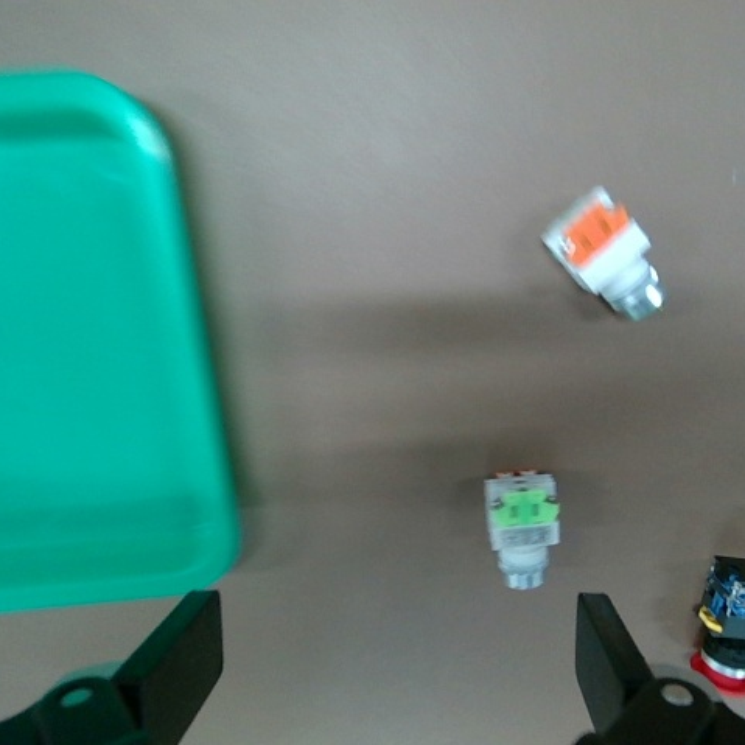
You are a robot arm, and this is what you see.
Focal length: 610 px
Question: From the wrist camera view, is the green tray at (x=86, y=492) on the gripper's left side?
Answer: yes

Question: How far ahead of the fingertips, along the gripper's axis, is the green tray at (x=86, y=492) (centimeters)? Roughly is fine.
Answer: 18 centimeters from the fingertips.

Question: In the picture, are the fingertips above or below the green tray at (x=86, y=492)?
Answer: The fingertips appear below the green tray at (x=86, y=492) in the picture.

